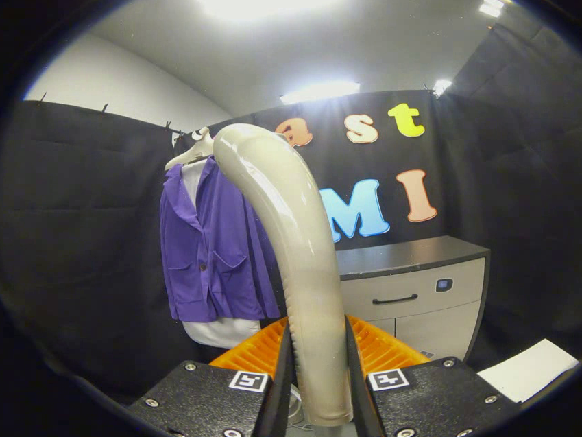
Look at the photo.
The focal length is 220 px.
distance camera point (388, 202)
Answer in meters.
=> 1.025 m
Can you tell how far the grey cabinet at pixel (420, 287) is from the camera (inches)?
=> 17.6 in
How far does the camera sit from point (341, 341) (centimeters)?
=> 10.1 cm
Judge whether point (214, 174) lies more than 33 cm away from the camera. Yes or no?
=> yes
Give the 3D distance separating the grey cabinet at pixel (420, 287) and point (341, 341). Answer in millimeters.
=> 459 mm
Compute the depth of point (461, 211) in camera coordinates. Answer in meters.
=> 0.841 m
